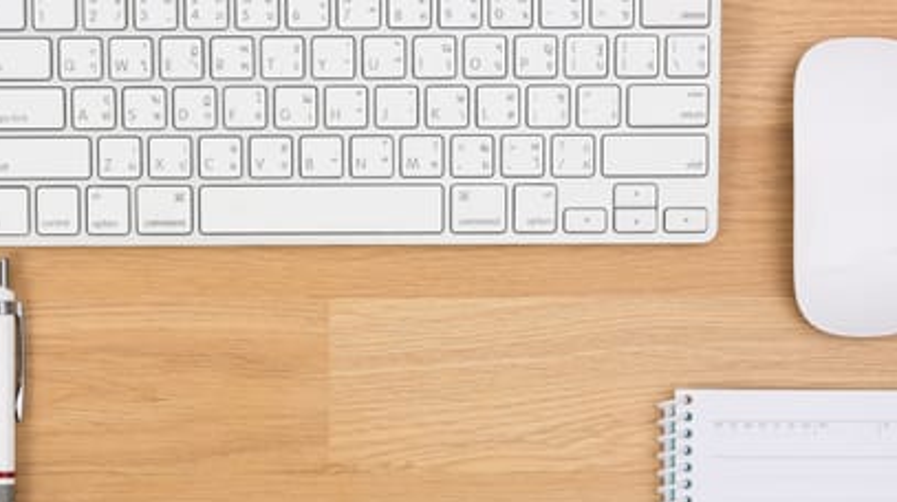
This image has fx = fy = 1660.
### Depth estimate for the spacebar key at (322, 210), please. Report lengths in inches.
Approx. 25 in

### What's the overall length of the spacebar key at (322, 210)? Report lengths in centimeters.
Approx. 9 cm

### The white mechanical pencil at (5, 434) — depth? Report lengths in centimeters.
Approx. 62 cm

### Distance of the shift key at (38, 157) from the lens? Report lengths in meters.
Approx. 0.62 m

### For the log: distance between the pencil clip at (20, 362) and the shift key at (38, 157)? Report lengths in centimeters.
Approx. 8 cm

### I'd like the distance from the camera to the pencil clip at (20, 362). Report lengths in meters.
Approx. 0.63 m

